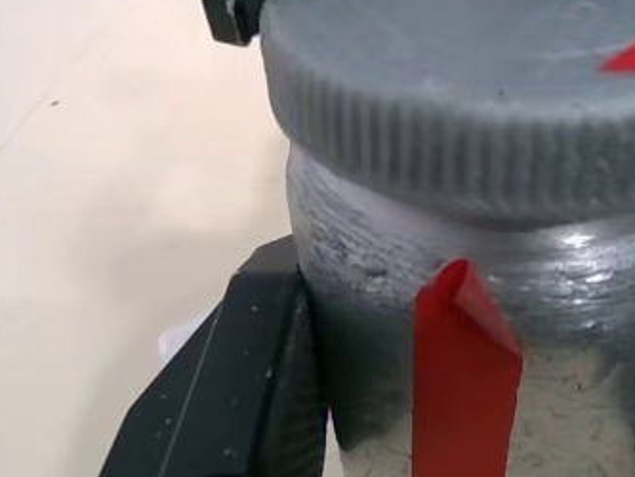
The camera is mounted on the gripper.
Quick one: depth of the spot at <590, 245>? 57 millimeters
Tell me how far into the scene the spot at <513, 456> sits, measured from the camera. 69 millimeters
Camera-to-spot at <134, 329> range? 296 millimeters
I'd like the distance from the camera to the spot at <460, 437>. 68 millimeters
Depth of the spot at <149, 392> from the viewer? 70 millimeters
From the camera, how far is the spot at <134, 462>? 65 millimeters
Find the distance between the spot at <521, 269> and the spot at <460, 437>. 19 millimeters
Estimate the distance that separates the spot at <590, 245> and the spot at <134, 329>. 257 millimeters
